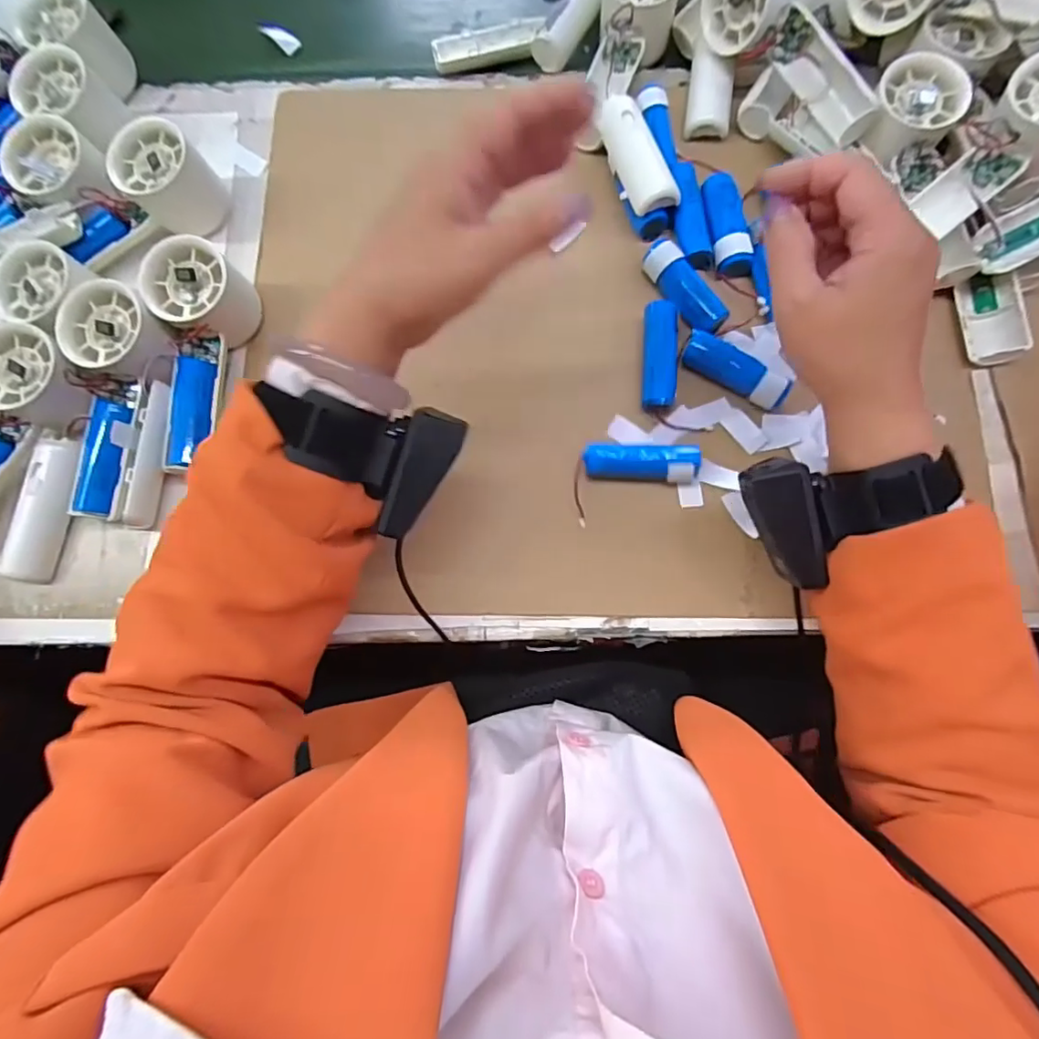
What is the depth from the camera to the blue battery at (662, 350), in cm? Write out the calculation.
Edges: (662, 299), (658, 414)
Physical size parallel to the image plane ≈ 7.9 cm
Size in pixels = √((662 − 658)² + (414 − 299)²) = 115 px
Focal length ≈ 560 px
Distance from the camera = focal length × physical size ÷ size in pixels = 560 × 7.9 ÷ 115 = 38.5 cm
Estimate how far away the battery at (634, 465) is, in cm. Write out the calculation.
Edges: (581, 461), (701, 465)
Physical size parallel to the image plane ≈ 7.8 cm
Size in pixels = √((701 − 581)² + (465 − 461)²) = 120 px
Distance from the camera = focal length × physical size ÷ size in pixels = 560 × 7.8 ÷ 120 = 36.4 cm
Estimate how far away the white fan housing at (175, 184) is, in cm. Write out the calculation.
Edges: (120, 130), (219, 229)
Physical size parallel to the image plane ≈ 10.2 cm
Size in pixels = √((219 − 120)² + (229 − 130)²) = 140 px
Distance from the camera = focal length × physical size ÷ size in pixels = 560 × 10.2 ÷ 140 = 40.8 cm
